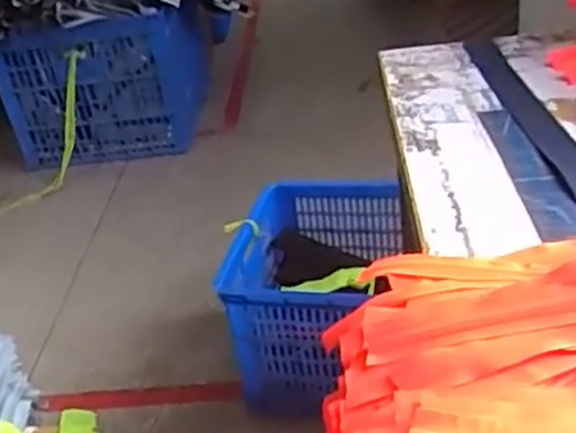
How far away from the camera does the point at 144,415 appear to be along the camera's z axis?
1517 millimetres

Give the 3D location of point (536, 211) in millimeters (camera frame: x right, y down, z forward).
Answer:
(214, -4, 642)

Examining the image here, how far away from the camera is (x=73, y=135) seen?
2476 millimetres

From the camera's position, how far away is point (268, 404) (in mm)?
1454

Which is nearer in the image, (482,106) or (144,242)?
(482,106)

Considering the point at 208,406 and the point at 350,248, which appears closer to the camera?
the point at 208,406

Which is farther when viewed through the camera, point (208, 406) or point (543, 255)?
point (208, 406)

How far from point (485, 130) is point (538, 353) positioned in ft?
1.287

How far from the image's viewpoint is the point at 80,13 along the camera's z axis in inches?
88.09

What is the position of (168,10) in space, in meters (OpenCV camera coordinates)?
(-0.379, -0.651, 2.358)

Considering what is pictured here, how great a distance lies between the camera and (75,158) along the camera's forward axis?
2617 mm

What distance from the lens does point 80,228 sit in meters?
2.308

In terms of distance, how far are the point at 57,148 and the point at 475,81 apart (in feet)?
6.384

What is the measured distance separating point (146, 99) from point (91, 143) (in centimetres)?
27.2

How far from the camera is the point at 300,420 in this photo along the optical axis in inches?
56.84

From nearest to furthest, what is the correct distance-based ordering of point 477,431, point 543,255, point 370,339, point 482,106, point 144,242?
point 477,431, point 370,339, point 543,255, point 482,106, point 144,242

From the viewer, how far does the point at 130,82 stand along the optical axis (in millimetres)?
2416

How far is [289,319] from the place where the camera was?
1.362 m

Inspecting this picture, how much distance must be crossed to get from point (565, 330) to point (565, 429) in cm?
6.2

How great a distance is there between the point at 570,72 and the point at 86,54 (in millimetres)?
1797

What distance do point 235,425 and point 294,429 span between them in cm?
12.4

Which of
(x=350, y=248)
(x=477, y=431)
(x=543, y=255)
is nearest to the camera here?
(x=477, y=431)

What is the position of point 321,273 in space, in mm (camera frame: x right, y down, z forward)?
(71, 122, 1600)
